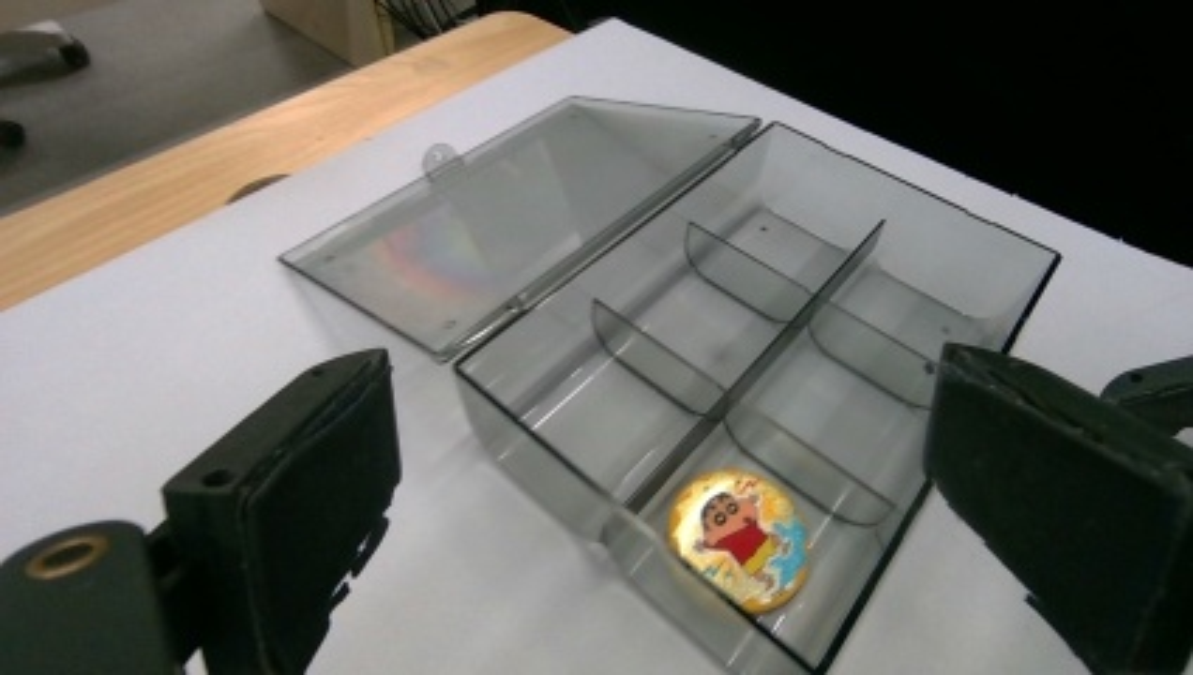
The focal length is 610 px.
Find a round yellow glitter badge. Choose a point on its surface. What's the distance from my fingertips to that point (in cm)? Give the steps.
Where the fingertips would meet: at (649, 378), depth ≈ 11.4 cm
Round yellow glitter badge: at (738, 532), depth ≈ 18.6 cm
Forward = object depth − fingertip depth = 18.6 − 11.4 = 7.2 cm
Right of the fingertips ≈ 3.4 cm
Down from the fingertips ≈ 5.2 cm
Distance = √(forward² + right² + down²) = √(7.2² + 3.4² + 5.2²) = 9.5 cm
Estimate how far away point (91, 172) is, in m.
1.20
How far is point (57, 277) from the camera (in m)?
0.28
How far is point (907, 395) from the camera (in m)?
0.22
